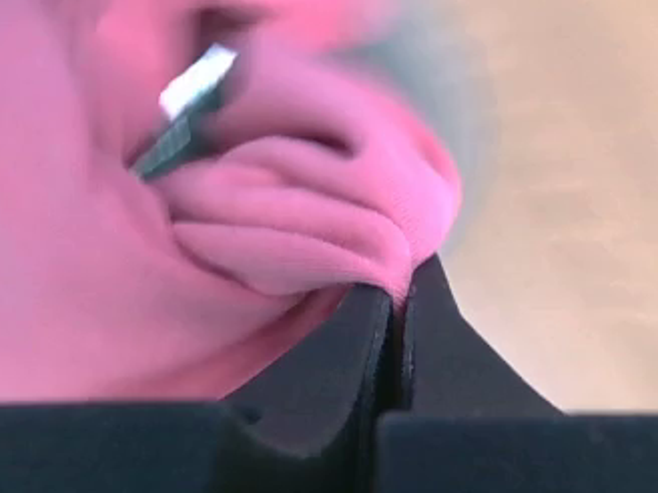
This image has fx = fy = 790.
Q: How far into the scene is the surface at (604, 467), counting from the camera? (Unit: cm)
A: Somewhere near 3.1 cm.
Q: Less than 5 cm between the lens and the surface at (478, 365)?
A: No
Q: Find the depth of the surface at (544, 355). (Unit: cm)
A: Its depth is about 44.3 cm.
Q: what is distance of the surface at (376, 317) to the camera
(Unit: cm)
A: That's 11.0 cm.
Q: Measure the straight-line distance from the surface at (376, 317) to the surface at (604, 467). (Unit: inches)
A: Around 3.1 in.
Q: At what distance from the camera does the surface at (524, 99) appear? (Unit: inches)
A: That's 17.0 in.
